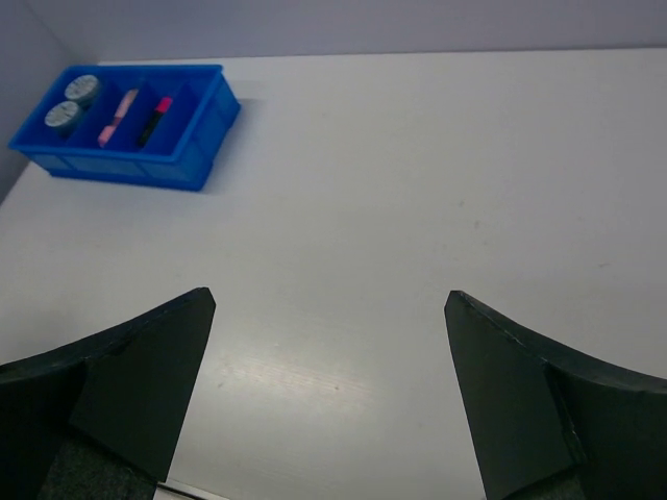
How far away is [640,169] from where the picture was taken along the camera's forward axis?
0.510 meters

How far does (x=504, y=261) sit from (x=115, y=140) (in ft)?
2.084

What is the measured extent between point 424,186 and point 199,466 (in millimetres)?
444

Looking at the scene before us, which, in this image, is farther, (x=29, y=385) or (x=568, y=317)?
(x=568, y=317)

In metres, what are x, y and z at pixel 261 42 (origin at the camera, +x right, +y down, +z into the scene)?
(-0.152, -0.381, 0.754)

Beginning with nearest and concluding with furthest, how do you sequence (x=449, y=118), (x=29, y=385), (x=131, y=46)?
(x=29, y=385) → (x=449, y=118) → (x=131, y=46)

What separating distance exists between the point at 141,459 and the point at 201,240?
1.752ft

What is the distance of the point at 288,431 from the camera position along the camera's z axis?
17.98 inches

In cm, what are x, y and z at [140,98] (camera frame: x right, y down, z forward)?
(-35.6, -26.1, 71.2)

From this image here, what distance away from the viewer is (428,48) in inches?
26.96

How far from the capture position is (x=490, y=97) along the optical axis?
0.614 meters

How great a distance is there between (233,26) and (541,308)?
69.1 cm

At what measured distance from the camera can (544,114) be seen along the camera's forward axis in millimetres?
580

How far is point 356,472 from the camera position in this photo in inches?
16.70

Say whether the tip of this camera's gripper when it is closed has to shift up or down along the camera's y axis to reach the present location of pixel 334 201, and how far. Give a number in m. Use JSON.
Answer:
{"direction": "up", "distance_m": 0.084}

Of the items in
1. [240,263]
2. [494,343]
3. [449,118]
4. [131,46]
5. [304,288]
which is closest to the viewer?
[494,343]

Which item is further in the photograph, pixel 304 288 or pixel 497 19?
pixel 497 19

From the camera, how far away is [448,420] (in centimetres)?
42.7

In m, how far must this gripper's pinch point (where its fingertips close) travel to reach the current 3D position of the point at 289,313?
0.384

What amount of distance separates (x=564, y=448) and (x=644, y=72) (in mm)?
703

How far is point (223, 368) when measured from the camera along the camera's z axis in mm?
507

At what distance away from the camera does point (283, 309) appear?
0.526 meters

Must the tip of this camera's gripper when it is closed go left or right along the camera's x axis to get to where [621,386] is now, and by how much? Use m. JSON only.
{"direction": "right", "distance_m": 0.050}

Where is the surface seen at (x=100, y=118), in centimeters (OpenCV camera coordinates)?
(-43.9, -23.3, 73.3)

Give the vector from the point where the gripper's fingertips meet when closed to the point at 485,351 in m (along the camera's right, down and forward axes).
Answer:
(0.044, 0.009, -0.041)

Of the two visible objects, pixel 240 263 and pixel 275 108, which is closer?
pixel 240 263

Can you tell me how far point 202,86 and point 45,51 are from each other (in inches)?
16.84
